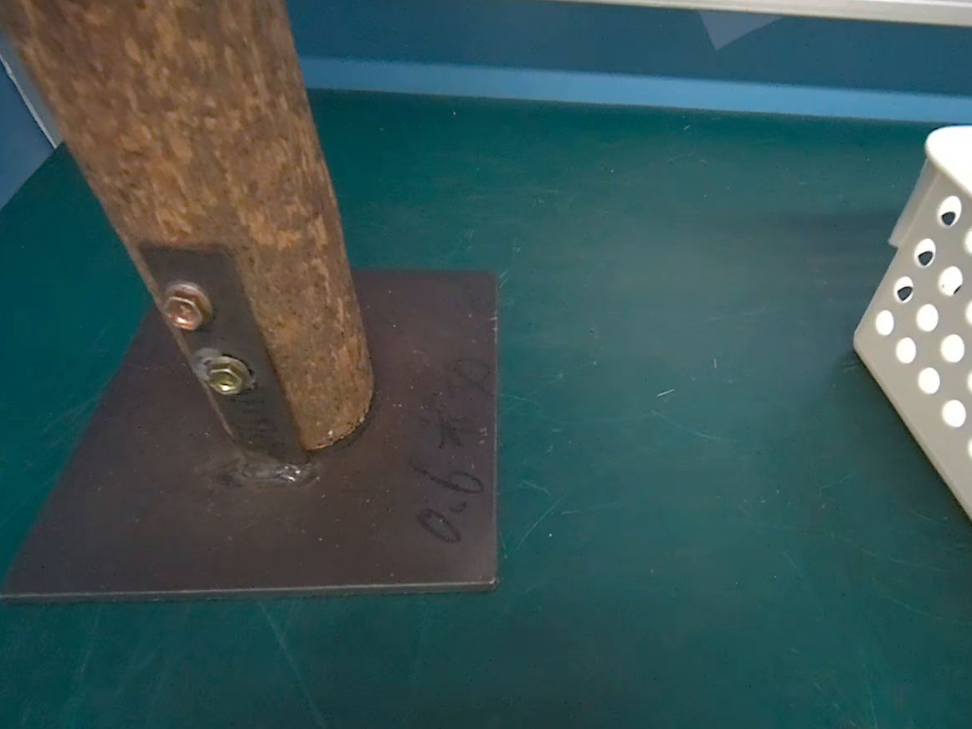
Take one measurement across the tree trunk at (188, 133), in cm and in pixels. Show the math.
Physical span ≈ 4.7 cm
Opposite edges: (90, 187), (301, 73)
Span in pixels = √((301 - 90)² + (187 - 73)²) = 240 px
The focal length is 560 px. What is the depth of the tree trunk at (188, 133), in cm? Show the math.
Depth = focal length · physical span / span in pixels = 560 · 4.7 / 240 = 11.0 cm
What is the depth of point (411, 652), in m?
0.16
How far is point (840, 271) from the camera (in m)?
0.27
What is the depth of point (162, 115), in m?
0.10
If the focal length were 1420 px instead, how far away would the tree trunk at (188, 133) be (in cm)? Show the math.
Depth = focal length · physical span / span in pixels = 1420 · 4.7 / 240 = 27.8 cm
